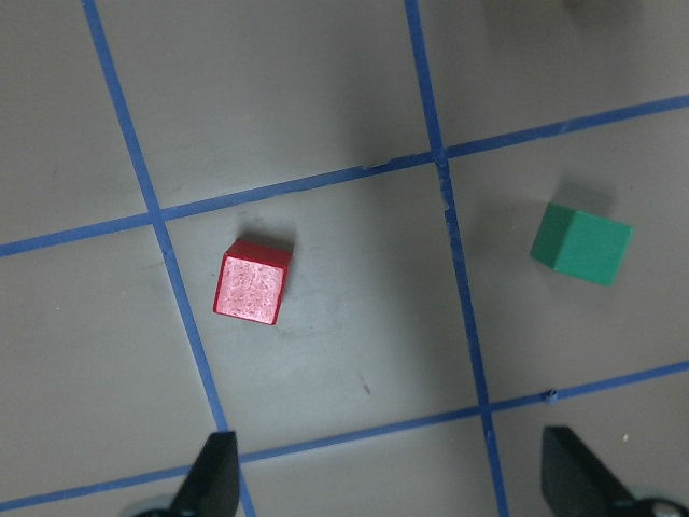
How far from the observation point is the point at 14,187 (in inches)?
16.02

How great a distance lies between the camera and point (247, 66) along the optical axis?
1.280 feet

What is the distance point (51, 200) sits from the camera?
1.345 feet

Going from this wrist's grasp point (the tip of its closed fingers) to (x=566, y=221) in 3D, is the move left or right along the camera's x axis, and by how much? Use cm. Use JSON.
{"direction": "right", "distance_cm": 15.5}

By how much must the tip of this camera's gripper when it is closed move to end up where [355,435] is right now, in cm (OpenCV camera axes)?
(-0.5, 10.7, 30.9)

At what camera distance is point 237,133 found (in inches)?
15.82

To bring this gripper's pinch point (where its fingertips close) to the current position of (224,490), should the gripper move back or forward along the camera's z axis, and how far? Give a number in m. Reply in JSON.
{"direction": "back", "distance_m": 0.030}

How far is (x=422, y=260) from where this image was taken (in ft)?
1.41

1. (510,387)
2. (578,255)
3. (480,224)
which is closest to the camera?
(578,255)

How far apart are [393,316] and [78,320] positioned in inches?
10.87

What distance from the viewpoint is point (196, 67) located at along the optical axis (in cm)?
38.9

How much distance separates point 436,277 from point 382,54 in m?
0.19

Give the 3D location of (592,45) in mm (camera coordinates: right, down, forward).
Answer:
(194, -169, 393)

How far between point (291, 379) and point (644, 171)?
1.159 feet

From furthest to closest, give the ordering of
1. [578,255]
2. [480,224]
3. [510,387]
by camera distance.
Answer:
[510,387] > [480,224] > [578,255]

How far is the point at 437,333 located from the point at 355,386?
0.293ft

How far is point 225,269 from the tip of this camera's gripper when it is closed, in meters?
0.25

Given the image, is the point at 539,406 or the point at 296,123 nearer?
the point at 296,123

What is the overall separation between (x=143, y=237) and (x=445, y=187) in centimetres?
25.6

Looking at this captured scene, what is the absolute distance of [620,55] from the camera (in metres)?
0.40

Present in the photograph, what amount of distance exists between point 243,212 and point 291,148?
0.07 m

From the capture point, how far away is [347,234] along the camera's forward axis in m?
0.42

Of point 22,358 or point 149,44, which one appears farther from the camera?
point 22,358

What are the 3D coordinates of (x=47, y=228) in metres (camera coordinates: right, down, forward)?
(-0.250, -0.026, 0.416)

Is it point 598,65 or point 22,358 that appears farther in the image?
point 22,358

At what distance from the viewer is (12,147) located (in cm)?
39.9

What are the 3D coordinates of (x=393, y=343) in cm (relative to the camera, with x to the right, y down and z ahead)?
(4.1, 7.4, 44.9)
